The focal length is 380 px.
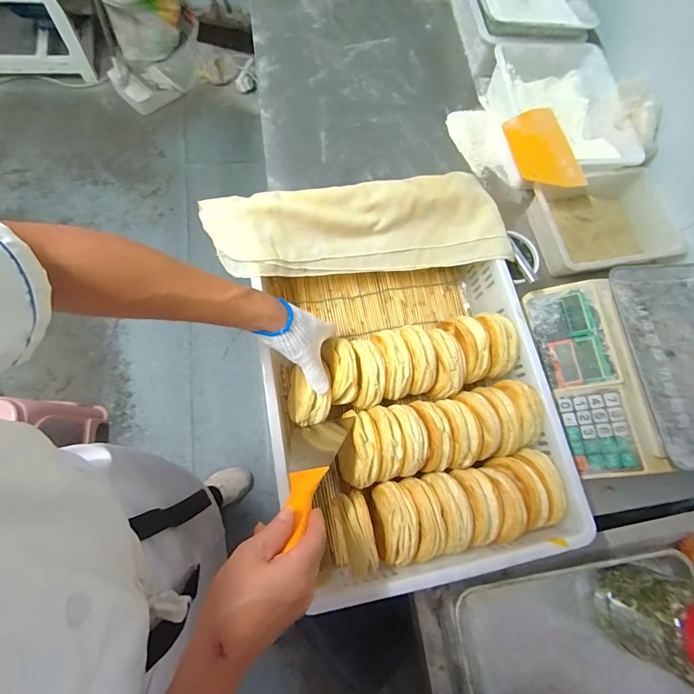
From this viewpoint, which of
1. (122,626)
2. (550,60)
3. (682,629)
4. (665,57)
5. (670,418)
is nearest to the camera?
(122,626)

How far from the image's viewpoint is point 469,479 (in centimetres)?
54.9

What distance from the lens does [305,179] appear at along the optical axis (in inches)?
31.25

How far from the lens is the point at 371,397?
567 millimetres

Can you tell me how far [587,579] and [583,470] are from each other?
0.19 metres

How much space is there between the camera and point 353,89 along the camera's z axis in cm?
89.3

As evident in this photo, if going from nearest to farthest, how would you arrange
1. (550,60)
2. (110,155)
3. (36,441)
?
(36,441)
(550,60)
(110,155)

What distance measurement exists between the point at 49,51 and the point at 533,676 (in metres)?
3.05

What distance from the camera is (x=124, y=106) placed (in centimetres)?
185.5

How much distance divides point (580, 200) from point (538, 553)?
2.374ft

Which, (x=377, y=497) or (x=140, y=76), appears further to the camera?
(x=140, y=76)

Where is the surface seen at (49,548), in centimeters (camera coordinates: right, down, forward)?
(-20.5, 13.8, 26.1)

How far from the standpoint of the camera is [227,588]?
0.33 m

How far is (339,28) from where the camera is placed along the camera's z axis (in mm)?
968

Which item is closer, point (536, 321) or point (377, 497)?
point (377, 497)

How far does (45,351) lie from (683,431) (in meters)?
1.84

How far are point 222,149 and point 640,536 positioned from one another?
199.5 cm

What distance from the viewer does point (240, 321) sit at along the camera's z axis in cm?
44.8

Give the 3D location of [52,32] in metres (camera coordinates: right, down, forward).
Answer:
(-1.538, -1.648, 1.974)

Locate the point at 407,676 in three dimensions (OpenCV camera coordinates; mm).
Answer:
(195, 1049, 1226)

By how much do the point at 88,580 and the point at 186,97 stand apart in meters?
2.24

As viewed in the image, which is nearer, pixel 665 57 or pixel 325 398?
pixel 325 398

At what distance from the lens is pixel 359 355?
57.9 centimetres
